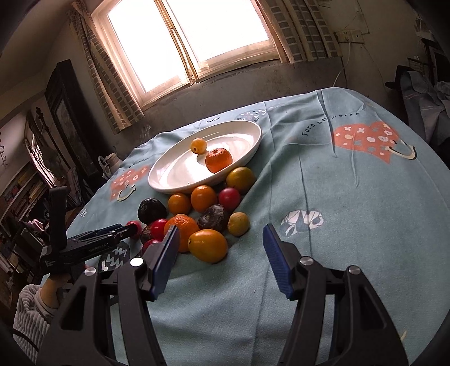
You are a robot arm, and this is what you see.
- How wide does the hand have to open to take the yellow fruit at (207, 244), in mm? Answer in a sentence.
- The true width of the yellow fruit at (207, 244) is 43 mm.
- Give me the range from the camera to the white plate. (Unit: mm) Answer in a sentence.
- The range from the camera to the white plate is 378 mm.
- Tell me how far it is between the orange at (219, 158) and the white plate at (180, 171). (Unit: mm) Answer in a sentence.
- The vector from the orange at (219, 158) to the white plate at (180, 171) has a length of 132 mm.
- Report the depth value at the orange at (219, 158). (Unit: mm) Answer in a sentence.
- The distance from the camera to the orange at (219, 158) is 282 mm.
